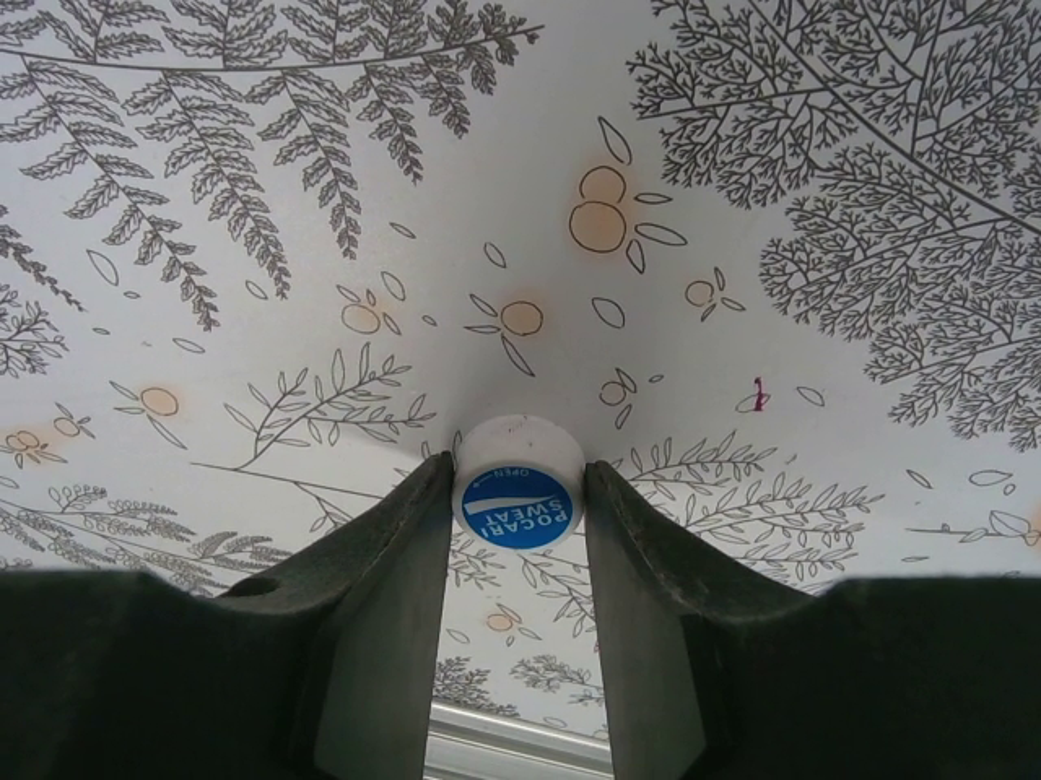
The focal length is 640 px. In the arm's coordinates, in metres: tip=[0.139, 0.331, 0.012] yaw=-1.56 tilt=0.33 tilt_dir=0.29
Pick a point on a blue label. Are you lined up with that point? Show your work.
Blue label: at (516, 483)
Where the gripper would land: (516, 469)
Gap right in the image ≈ 0.001 m
Gap up in the image ≈ 0.006 m (measured in the arm's xy plane; from this camera angle, the point appears below the landing spot)
Image right, in the arm's axes = (cos(yaw), sin(yaw)) = (cos(-1.56), sin(-1.56)) = (0.011, -1.000)
Image up, in the arm's axes = (-sin(yaw), cos(yaw)) = (1.000, 0.011)
Move = gap right × image right + gap up × image up = 0.001 × (0.011, -1.000) + 0.006 × (1.000, 0.011) = (0.006, -0.001) m
New position = tip + move = (0.139, 0.331) + (0.006, -0.001) = (0.145, 0.330) m
Length of the move = √(0.006² + (-0.001)²) = 0.006 m
Lined up (within 0.02 m)? 0.006 < 0.02, so yes
